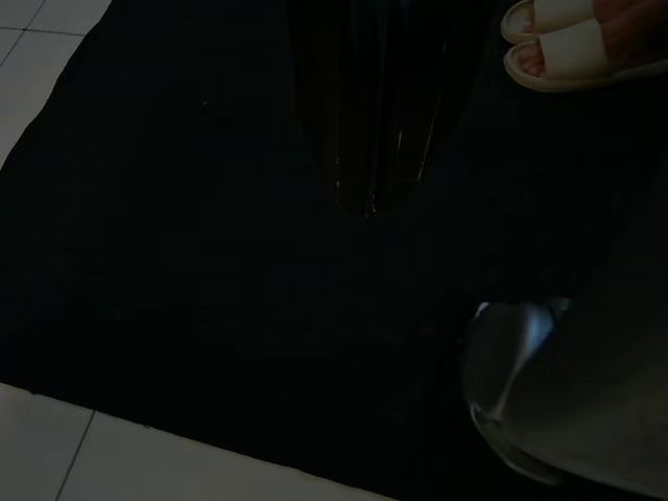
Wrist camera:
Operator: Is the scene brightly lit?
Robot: No, the scene is quite dark.
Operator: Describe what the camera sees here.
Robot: The view is dim and looks down at a large black sheet or mat lying over pale floor tiles. Someone's feet in cream open-toed footwear are at the top right, and a shiny dark object comes down from the top edge. A grey, blurry shape fills the lower right.
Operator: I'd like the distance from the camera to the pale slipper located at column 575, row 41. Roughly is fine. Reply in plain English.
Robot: It's roughly 19 inches from the lens.
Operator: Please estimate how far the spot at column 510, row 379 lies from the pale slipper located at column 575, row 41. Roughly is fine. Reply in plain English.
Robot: Estimated: 18 inches.
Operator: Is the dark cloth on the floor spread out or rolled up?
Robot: Spread out
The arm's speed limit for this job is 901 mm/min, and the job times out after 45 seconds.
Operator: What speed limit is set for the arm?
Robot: The arm's speed limit is 901 mm/min.
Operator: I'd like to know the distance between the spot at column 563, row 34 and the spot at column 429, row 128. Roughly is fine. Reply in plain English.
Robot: About 22 inches.
